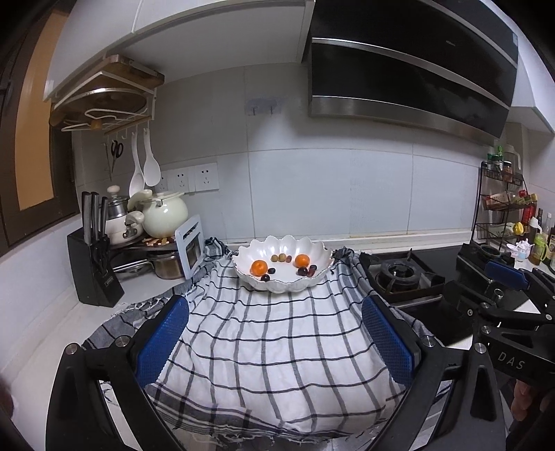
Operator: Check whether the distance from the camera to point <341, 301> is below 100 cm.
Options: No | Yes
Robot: Yes
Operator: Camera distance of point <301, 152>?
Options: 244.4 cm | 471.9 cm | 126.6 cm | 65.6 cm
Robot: 65.6 cm
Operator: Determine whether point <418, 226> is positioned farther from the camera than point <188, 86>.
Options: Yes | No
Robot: Yes
